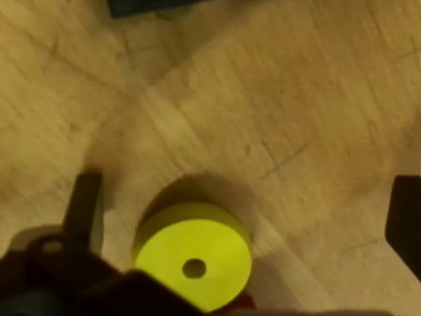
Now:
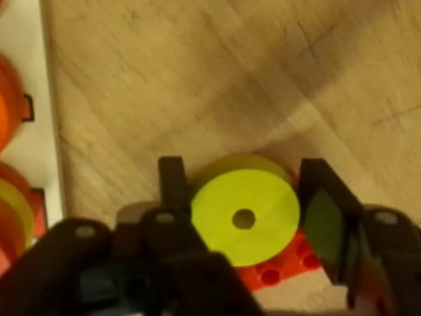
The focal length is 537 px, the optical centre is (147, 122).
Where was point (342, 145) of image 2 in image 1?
[308, 272]
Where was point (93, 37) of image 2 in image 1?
[24, 149]
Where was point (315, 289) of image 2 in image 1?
out of view
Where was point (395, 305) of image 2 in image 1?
on the gripper
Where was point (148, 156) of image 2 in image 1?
hidden
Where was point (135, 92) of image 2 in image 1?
hidden
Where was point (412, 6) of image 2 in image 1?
[392, 129]
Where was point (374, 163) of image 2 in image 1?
[343, 292]
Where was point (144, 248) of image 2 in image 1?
on the gripper
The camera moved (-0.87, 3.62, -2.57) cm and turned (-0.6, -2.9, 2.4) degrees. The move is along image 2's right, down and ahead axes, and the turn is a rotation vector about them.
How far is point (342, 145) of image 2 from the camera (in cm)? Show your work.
In image 1: (308, 272)
Lens distortion: small
Corrected for the turn = (308, 272) rotated by (0.6, 2.9, -2.4) degrees = (344, 261)
Parallax in y = 261 - 145 = 116 px
Pixels from centre = 261 - 122 = 139 px
Depth = (focal length · move down - pixels from centre · move ahead) / parallax = (537 · 3.62 - 139 · (-2.57)) / 116 = (1943.94 - (-357.23)) / 116 = 2301.17 / 116 = 19.8 cm
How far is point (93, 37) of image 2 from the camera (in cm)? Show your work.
In image 1: (24, 149)
Lens distortion: small
Corrected for the turn = (24, 149) rotated by (0.6, 2.9, -2.4) degrees = (53, 148)
Parallax in y = 148 - 37 = 111 px
Pixels from centre = 148 - 122 = 26 px
Depth = (focal length · move down - pixels from centre · move ahead) / parallax = (537 · 3.62 - 26 · (-2.57)) / 111 = (1943.94 - (-66.82)) / 111 = 2010.76 / 111 = 18.1 cm
